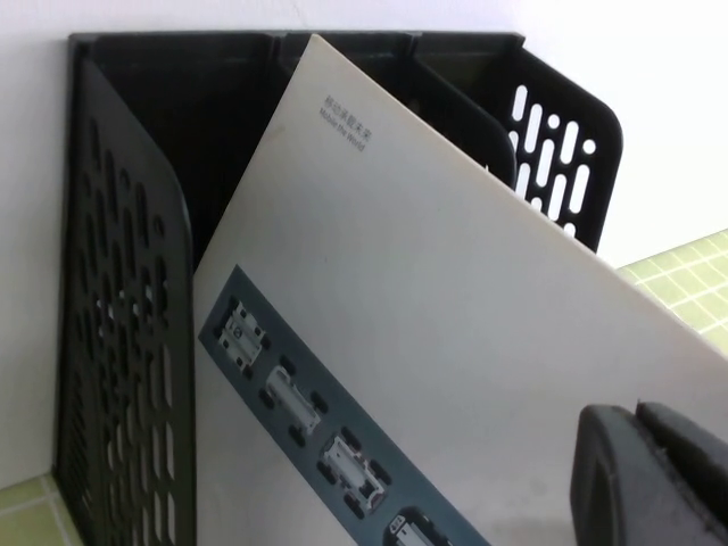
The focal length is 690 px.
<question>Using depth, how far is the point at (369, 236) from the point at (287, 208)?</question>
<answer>approx. 0.047 m</answer>
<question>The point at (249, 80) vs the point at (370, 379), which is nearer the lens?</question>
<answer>the point at (370, 379)</answer>
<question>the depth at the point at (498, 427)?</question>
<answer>approx. 0.224 m</answer>
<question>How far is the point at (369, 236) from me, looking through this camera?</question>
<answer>approx. 0.257 m</answer>
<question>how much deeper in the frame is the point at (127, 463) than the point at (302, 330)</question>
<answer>approx. 0.047 m</answer>
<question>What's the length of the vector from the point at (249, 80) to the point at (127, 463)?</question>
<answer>approx. 0.191 m</answer>
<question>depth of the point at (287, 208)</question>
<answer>approx. 0.287 m</answer>
